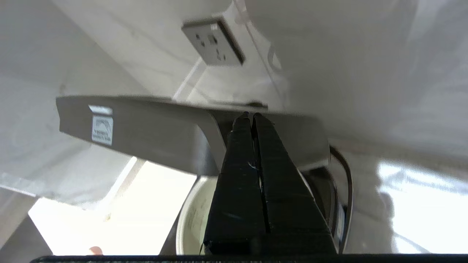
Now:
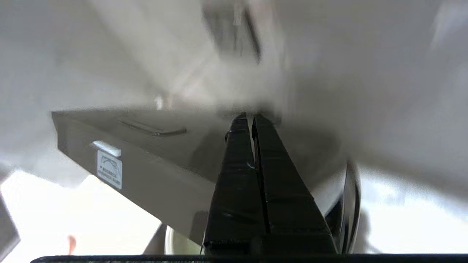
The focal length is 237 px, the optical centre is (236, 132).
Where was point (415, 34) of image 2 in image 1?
[381, 51]
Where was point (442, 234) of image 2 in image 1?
[443, 226]
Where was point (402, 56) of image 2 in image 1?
[375, 69]
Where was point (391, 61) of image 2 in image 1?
[366, 74]
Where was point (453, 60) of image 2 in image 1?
[418, 69]
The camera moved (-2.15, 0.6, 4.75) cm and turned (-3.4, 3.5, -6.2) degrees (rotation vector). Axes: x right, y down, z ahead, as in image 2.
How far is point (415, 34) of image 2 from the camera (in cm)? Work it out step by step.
In image 1: (381, 51)
Lens distortion: small
Without the rotation = (381, 51) rotated by (3.4, -3.5, 6.2) degrees = (373, 53)
Shift in x = 373 - 415 = -42 px
Pixels from centre = 373 - 236 = 137 px
Depth = (focal length · move right - pixels from centre · move ahead) / shift = (237 · (-2.15) - 137 · 4.75) / (-42) = (-509.55 - 650.75) / (-42) = -1160.3 / (-42) = 27.6 cm
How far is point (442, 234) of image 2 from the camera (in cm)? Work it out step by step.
In image 1: (443, 226)
Lens distortion: small
Without the rotation = (443, 226) rotated by (3.4, -3.5, 6.2) degrees = (405, 225)
Shift in x = 405 - 442 = -37 px
Pixels from centre = 405 - 236 = 169 px
Depth = (focal length · move right - pixels from centre · move ahead) / shift = (237 · (-2.15) - 169 · 4.75) / (-37) = (-509.55 - 802.75) / (-37) = -1312.3 / (-37) = 35.5 cm
